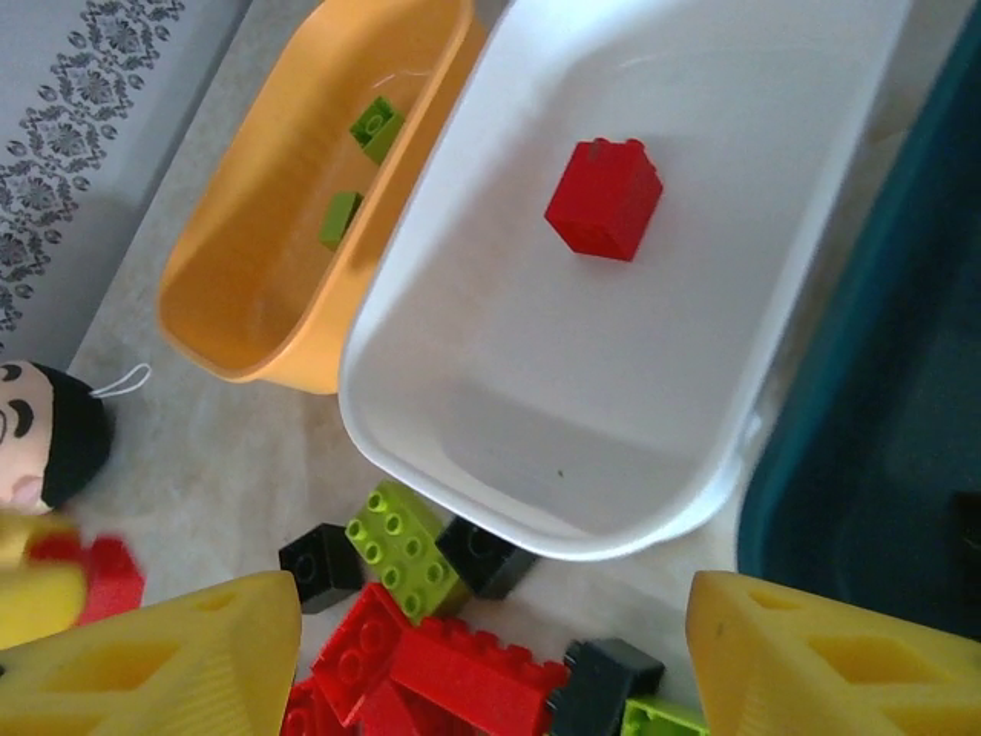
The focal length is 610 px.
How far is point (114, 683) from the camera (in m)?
0.070
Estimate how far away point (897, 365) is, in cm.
18.9
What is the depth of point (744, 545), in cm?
14.7
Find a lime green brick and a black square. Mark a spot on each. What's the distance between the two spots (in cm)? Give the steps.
Lime green brick: pixel (393, 532), depth ≈ 26.1 cm
Black square: pixel (322, 560), depth ≈ 27.8 cm
Offset in the image plane ≈ 4.0 cm
Depth offset = 27.8 − 26.1 = 1.7 cm
Total distance = √(offset in the image plane² + depth offset²) = √(4.0² + 1.7²) = 4.3 cm
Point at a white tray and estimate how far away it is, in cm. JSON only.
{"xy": [560, 394], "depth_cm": 26.3}
